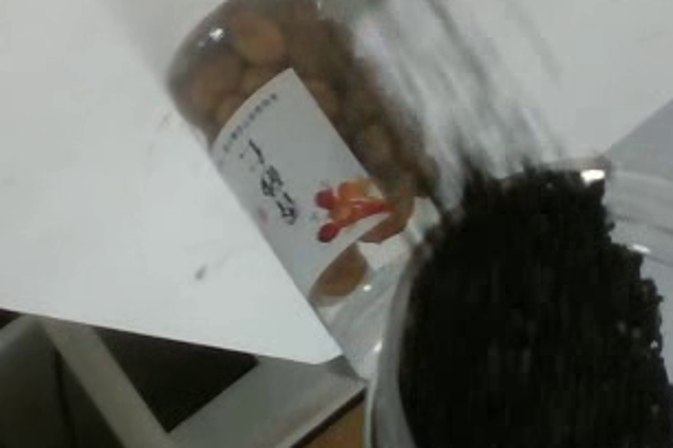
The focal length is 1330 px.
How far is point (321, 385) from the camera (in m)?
1.26
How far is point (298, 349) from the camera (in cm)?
80.4
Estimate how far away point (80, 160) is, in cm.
44.9
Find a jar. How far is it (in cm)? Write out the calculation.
Pixel: (316, 155)
Edge pixels: (254, 217), (404, 120)
Size in the image = √((404 - 254)² + (217 - 120)²) = 179 px
Actual size ≈ 5.6 cm
Depth = focal length × actual size / size in the image = 1330 × 5.6 / 179 = 41.6 cm
